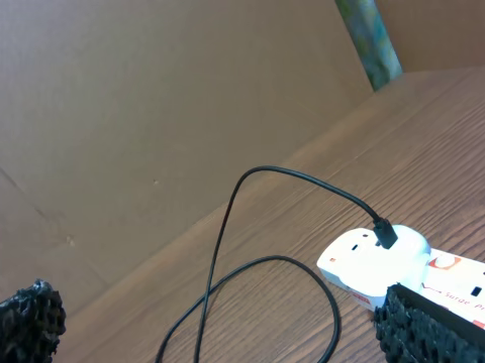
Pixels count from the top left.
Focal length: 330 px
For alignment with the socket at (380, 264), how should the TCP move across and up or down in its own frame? 4.8 inches right and 3.9 inches down.
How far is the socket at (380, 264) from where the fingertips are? 8.2 inches.
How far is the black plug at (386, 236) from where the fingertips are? 8.1 inches.
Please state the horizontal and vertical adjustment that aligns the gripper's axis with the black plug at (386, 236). 4.9 inches right and 3.0 inches down.
